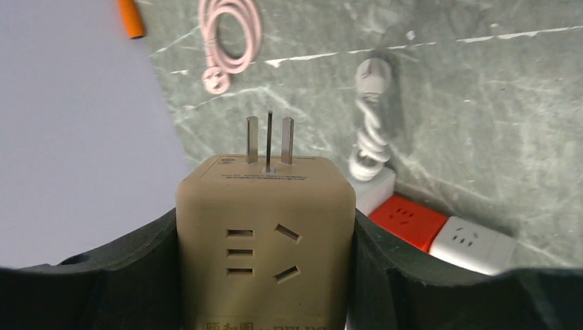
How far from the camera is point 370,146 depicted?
11.22 inches

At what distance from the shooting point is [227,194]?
0.302 ft

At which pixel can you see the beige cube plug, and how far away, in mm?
[266,230], 93 mm

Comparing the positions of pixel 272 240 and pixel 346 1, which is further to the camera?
pixel 346 1

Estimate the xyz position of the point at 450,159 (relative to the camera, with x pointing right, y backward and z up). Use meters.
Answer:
(0.148, -0.299, 0.005)

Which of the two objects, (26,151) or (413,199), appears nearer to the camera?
(413,199)

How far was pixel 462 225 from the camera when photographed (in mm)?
303

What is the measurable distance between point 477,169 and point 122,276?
0.985ft

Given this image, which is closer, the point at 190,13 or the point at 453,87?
the point at 453,87

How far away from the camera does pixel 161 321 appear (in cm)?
9.0

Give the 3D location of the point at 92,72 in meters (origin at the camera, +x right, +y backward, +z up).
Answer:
(-0.310, -0.486, 0.145)

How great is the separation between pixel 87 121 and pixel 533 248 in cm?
59.1

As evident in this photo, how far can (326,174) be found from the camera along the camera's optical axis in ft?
0.350

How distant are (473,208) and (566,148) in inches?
3.55

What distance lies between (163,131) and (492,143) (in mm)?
520

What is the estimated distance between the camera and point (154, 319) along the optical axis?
0.279ft

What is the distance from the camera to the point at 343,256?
0.098 m

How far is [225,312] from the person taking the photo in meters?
0.098
